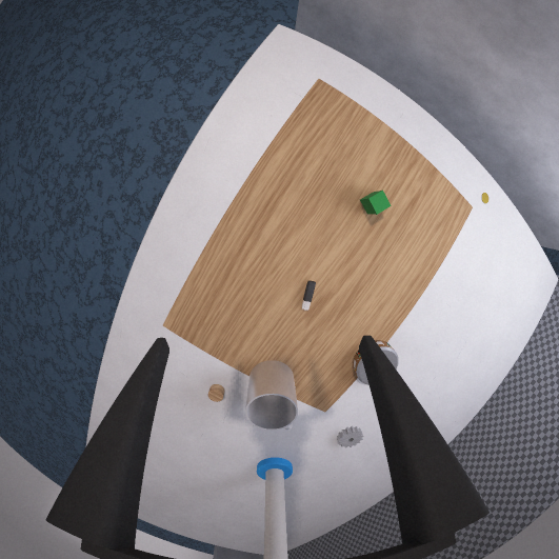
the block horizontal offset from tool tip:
right by 16.6 cm
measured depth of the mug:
44.6 cm
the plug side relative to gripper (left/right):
right
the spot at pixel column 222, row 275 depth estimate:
42.6 cm
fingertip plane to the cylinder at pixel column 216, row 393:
15.8 cm
